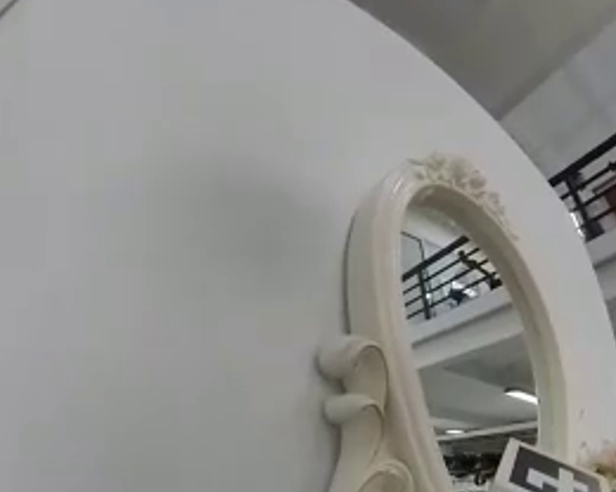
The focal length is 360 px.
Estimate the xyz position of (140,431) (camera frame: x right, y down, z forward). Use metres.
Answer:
(-0.136, 0.152, 0.247)

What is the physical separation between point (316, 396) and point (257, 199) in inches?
9.80

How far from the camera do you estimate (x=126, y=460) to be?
227 millimetres

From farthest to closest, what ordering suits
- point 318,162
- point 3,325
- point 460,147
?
point 460,147 > point 318,162 > point 3,325

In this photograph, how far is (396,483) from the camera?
1.048 feet

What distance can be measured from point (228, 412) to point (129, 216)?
23.3 cm

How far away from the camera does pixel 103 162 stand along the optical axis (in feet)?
1.270

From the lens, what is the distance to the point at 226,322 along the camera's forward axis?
351mm

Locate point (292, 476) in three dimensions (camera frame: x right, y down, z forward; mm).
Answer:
(-3, 219, 303)

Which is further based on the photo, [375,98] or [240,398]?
[375,98]

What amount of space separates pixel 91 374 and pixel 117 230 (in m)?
0.159

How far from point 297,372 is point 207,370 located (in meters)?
0.102

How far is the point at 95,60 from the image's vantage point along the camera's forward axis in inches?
19.48

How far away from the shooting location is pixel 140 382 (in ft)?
0.891

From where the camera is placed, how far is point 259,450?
298 millimetres

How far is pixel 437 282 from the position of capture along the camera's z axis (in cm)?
64.1

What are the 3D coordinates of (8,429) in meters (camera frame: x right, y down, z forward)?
(-0.233, 0.131, 0.187)

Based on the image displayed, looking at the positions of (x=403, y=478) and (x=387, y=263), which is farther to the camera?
(x=387, y=263)

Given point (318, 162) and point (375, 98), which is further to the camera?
point (375, 98)

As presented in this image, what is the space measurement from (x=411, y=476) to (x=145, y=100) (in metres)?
0.571

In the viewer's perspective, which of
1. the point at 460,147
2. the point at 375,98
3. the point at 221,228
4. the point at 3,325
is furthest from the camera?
the point at 460,147

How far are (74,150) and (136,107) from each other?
0.392 ft

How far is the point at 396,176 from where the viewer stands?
612 millimetres
